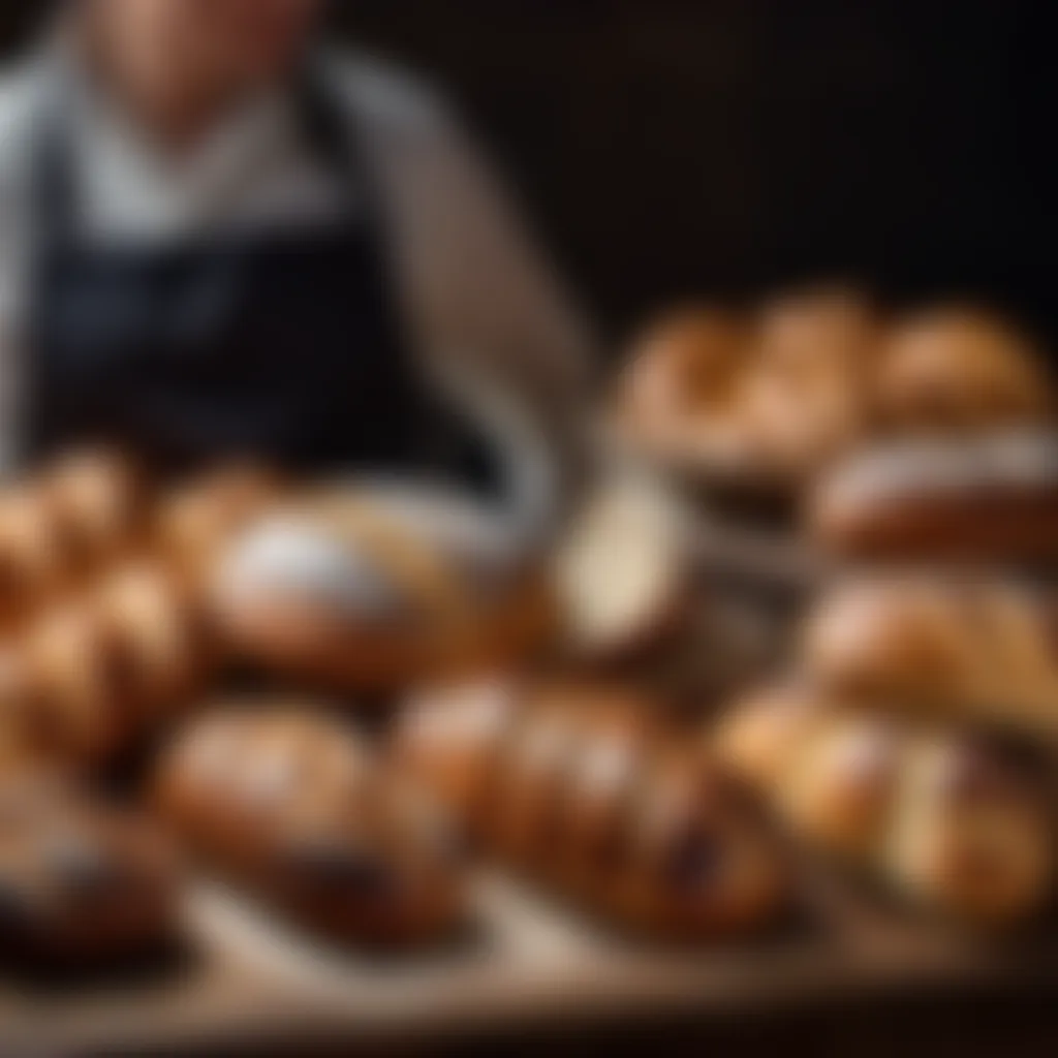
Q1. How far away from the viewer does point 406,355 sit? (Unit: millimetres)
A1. 3377 millimetres

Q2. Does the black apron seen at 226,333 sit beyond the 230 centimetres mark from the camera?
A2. yes

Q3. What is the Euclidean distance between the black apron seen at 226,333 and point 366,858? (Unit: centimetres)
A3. 58.1 centimetres

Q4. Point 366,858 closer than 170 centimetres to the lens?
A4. no

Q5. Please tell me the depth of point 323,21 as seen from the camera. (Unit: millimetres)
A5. 3285 millimetres

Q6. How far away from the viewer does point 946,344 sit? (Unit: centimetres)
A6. 359.0 centimetres

